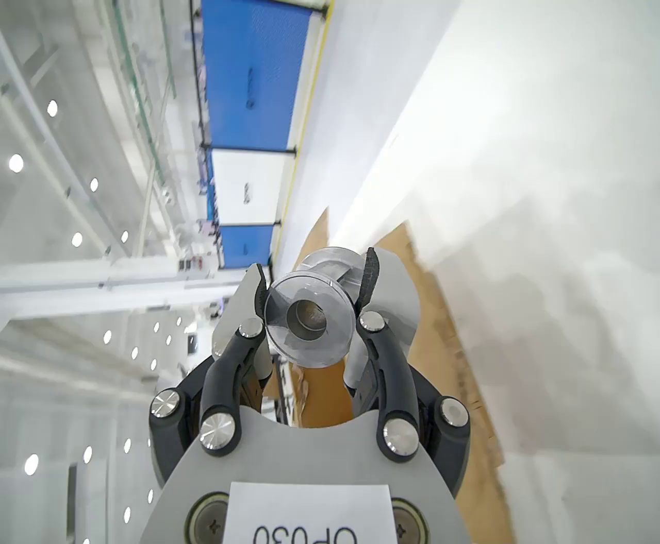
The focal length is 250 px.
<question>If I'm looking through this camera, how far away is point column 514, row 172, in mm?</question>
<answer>225</answer>
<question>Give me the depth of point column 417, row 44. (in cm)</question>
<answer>114.1</answer>
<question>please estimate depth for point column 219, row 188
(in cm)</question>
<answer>332.2</answer>
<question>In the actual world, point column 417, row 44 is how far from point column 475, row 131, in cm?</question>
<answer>133.2</answer>
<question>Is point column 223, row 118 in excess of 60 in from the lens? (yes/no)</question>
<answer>yes</answer>
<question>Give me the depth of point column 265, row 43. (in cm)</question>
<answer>218.8</answer>
